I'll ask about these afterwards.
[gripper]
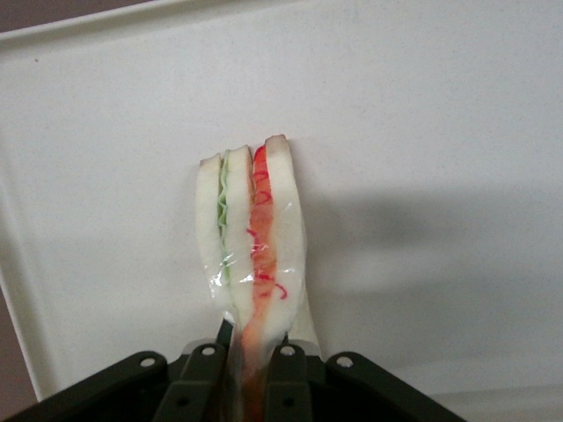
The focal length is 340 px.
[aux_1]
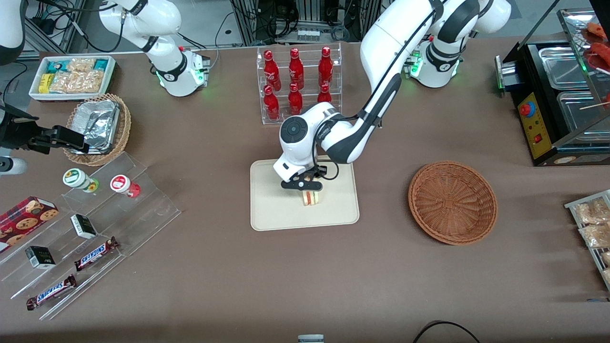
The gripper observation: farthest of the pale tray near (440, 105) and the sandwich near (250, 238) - The pale tray.
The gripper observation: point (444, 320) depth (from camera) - 8.1 in.
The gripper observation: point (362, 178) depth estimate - 7.6 in.
